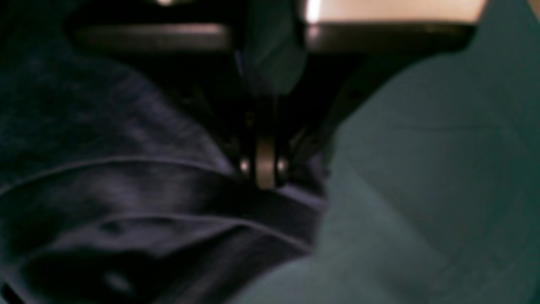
- Tell me how far into the scene the spot at x=421, y=168 sits, measured from the camera. Give it in centimetres. Digits only.
= 19.2
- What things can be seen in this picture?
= A gripper, dark fabric and a teal-green surface
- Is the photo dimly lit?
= Yes, the scene is quite dark.
- is the surface at x=448, y=128 further away than 16 centimetres from cam
= Yep.
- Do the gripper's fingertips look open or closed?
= Closed or nearly closed
